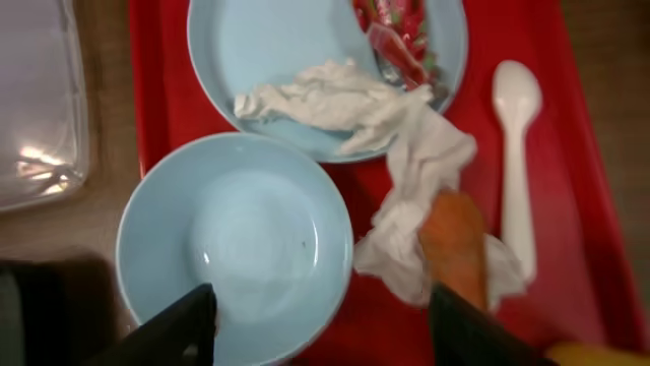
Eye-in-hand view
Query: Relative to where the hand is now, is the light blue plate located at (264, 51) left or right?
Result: Left
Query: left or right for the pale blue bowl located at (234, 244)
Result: Left
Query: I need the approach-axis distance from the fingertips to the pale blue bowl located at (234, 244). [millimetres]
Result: 103 millimetres
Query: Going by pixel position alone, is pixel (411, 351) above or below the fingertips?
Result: Below
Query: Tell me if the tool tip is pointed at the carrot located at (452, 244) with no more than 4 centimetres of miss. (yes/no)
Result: No
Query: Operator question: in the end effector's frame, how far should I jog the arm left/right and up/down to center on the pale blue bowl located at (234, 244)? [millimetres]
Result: Left by 58 millimetres and down by 56 millimetres
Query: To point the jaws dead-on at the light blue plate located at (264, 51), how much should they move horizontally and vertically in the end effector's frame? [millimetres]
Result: Left by 43 millimetres and up by 54 millimetres
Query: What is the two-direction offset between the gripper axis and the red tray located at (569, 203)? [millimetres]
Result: Right by 172 millimetres and down by 41 millimetres
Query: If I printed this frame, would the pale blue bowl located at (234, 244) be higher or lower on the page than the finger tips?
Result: Higher
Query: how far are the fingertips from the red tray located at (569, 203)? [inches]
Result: 8.7 inches
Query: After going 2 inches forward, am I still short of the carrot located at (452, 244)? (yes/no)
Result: Yes
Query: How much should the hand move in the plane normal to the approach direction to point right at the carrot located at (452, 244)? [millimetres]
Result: Right by 72 millimetres and down by 39 millimetres
